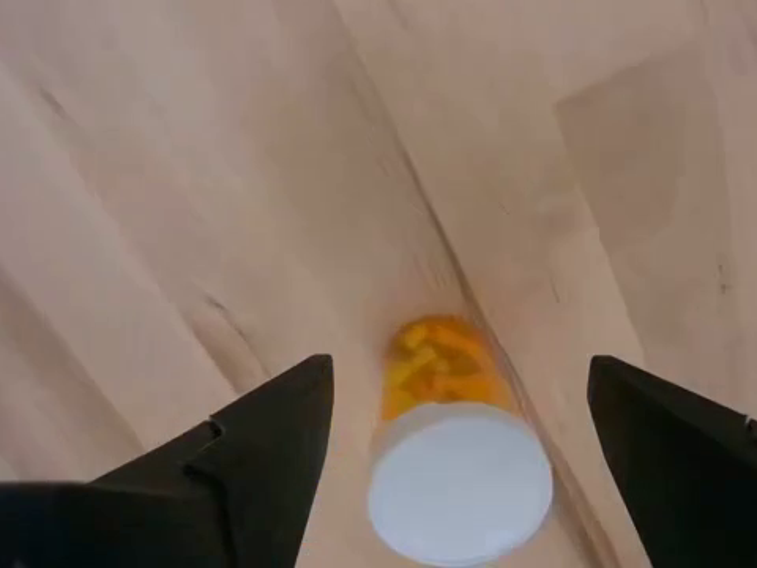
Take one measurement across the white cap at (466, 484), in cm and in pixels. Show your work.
True size ≈ 4.2 cm
Edges: (371, 484), (551, 484)
Size in pixels = 551 − 371 = 180 px
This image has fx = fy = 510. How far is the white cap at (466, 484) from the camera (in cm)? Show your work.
Depth = focal length × true size / size in pixels = 510 × 4.2 / 180 = 11.9 cm
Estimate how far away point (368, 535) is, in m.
0.209
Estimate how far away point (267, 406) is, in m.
0.078
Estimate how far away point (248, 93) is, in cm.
15.3
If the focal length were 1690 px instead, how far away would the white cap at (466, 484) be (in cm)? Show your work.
Depth = focal length × true size / size in pixels = 1690 × 4.2 / 180 = 39.4 cm
